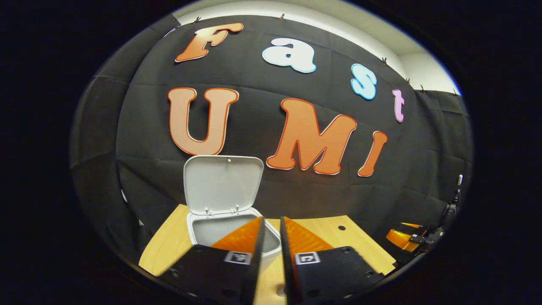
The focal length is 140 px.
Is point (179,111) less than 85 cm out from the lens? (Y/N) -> Y
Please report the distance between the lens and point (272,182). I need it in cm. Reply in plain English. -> The distance from the camera to point (272,182) is 60.3 cm.
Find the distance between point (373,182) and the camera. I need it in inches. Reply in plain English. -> Point (373,182) appears at a camera distance of 28.7 in.
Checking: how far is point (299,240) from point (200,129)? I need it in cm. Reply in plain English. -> The straight-line distance between point (299,240) and point (200,129) is 51.2 cm.
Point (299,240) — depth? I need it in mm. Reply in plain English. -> The camera is separated from point (299,240) by 92 mm.
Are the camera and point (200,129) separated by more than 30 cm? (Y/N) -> Y
